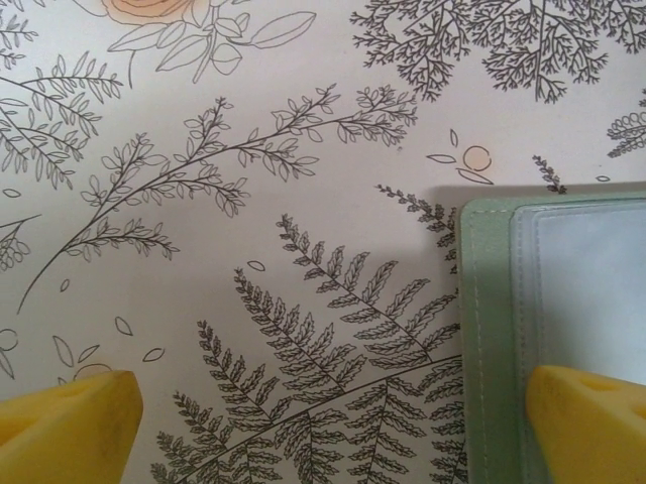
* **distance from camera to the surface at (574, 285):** 9.7 cm
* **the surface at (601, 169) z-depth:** 10.5 cm
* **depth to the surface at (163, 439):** 10.9 cm
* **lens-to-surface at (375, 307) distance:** 10.7 cm
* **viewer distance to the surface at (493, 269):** 10.0 cm
